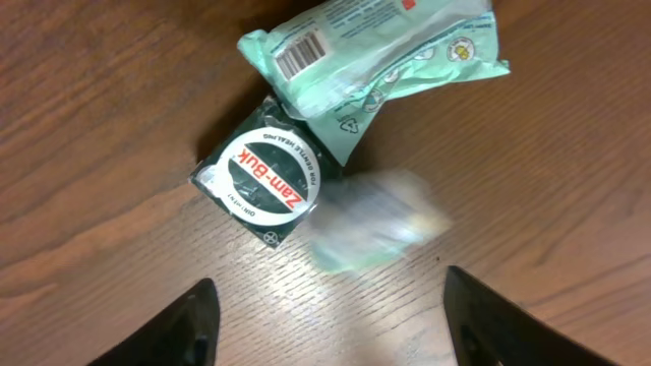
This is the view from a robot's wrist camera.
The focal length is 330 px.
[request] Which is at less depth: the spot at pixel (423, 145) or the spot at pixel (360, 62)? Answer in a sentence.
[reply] From the camera's viewpoint, the closer of the spot at pixel (423, 145) and the spot at pixel (360, 62) is the spot at pixel (360, 62).
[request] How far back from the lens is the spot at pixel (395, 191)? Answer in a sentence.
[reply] In this image, the depth of the spot at pixel (395, 191) is roughly 22.1 centimeters.
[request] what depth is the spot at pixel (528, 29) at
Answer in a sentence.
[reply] In this image, the depth of the spot at pixel (528, 29) is roughly 19.9 centimeters.
